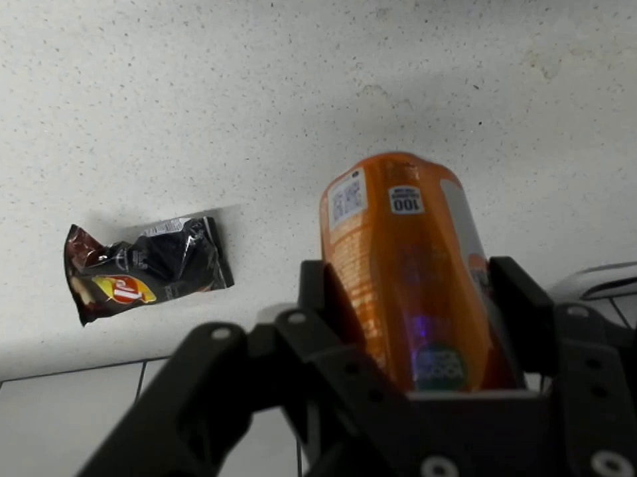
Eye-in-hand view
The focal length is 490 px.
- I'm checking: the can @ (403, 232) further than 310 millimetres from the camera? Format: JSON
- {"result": false}
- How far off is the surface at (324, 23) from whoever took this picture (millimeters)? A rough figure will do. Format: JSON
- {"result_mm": 356}
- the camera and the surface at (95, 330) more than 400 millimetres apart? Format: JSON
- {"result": true}
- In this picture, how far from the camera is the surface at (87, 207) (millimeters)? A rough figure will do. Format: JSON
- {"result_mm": 465}
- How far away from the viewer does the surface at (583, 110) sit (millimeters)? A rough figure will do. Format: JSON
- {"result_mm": 414}
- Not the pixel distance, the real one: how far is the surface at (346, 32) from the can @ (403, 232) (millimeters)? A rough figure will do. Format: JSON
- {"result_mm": 269}
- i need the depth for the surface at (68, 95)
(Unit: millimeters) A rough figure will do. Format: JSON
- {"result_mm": 387}
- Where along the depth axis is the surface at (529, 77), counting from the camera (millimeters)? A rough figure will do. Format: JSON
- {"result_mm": 391}
